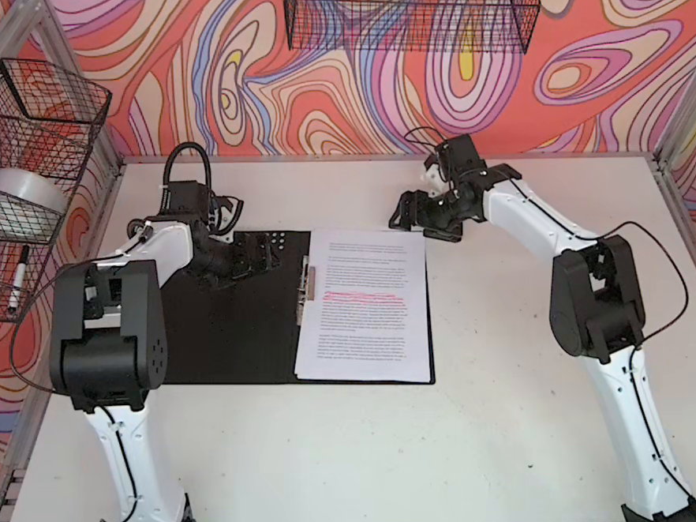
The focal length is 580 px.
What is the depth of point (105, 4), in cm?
99.9
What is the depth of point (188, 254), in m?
0.75
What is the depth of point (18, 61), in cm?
82.9
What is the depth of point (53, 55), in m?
1.03
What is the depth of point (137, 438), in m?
0.58
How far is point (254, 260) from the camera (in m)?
0.92
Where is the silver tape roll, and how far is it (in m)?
(26, 204), 0.713 m
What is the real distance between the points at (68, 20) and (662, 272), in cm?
101.7
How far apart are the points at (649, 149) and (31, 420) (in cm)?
131.0
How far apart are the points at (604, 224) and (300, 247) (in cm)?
59.3
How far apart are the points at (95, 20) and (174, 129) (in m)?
0.27
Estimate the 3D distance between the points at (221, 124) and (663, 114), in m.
0.93
